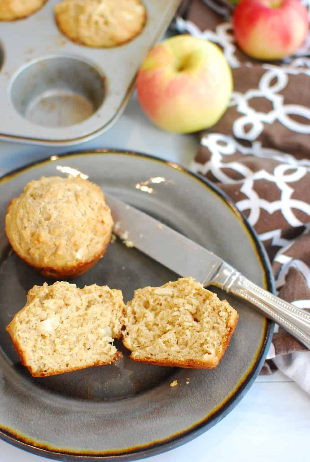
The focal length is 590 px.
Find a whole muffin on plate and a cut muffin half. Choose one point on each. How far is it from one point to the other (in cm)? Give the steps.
Whole muffin on plate: at (59, 225), depth ≈ 34.5 cm
Cut muffin half: at (67, 328), depth ≈ 33.6 cm
Gap in the image plane ≈ 5.9 cm
Depth gap = 34.5 - 33.6 = 0.9 cm
Distance = sqrt(gap in the image plane^2 + depth gap^2) = sqrt(5.9^2 + 0.9^2) = 6.0 cm
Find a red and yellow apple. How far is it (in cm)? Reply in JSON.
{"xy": [184, 84], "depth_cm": 40.8}
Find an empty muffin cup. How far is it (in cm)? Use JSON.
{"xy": [57, 91], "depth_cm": 48.1}
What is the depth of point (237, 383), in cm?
32.8
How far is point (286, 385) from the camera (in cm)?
35.4
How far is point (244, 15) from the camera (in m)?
0.457
